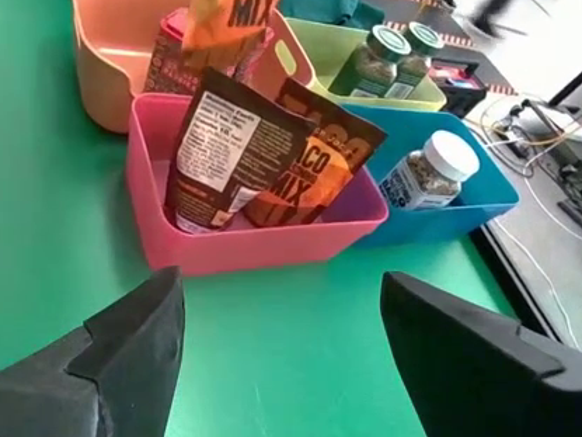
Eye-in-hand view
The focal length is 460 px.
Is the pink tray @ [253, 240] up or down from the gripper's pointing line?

To aim directly at the pink tray @ [253, 240], the end effector must shift, in its own frame, down.

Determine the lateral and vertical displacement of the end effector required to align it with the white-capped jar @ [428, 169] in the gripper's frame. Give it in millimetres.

In the end effector's frame, pointing the fingers straight at the white-capped jar @ [428, 169] calls for a shift of 137 mm right and 44 mm down.

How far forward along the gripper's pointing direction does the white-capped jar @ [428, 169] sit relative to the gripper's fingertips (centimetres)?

To be level with the white-capped jar @ [428, 169], the gripper must still advance 26.3 cm.

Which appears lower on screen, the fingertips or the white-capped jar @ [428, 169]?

In the photo, the fingertips appear lower than the white-capped jar @ [428, 169].

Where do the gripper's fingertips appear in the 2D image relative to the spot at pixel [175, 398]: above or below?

In the 2D image, the gripper's fingertips are above the spot at pixel [175, 398].

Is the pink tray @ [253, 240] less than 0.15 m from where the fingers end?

Nope

